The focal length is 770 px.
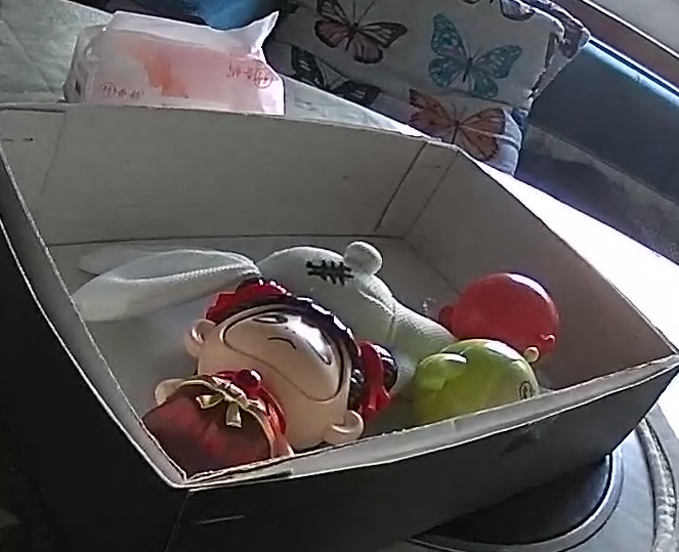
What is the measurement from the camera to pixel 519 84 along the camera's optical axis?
5.523 ft

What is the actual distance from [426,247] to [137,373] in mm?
232

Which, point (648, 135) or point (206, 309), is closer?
point (206, 309)

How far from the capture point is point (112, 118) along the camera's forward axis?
0.303 metres

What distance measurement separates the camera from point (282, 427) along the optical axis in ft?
0.771

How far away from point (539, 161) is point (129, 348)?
1757mm

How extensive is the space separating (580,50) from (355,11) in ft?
1.930

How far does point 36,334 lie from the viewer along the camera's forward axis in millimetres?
197

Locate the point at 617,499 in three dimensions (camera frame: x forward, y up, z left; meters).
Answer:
(0.348, -0.107, -0.138)

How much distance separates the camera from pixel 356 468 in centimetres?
18.6

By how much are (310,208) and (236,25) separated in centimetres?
113.0

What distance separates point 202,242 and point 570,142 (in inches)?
67.99

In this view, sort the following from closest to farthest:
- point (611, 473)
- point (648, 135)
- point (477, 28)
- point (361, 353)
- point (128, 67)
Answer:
point (361, 353) < point (611, 473) < point (128, 67) < point (477, 28) < point (648, 135)

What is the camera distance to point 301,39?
5.465 feet

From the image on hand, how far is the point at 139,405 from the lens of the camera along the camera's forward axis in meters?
0.266

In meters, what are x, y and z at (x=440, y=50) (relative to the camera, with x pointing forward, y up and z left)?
(1.658, 0.515, -0.213)

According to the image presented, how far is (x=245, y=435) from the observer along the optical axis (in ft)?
0.701

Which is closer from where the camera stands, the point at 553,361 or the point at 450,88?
the point at 553,361

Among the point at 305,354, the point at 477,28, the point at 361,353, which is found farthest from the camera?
the point at 477,28

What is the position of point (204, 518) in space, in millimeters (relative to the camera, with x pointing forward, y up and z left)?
(165, -54, 31)

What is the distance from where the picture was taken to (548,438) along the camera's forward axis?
270mm

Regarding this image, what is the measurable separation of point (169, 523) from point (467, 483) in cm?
12.4
